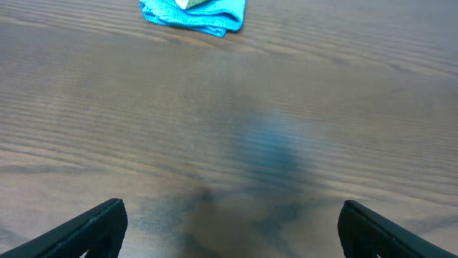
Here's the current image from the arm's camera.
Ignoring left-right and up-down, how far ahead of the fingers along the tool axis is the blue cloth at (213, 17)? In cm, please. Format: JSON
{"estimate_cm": 27.4}
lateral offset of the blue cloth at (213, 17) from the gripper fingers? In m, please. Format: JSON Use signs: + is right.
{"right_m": -0.023}
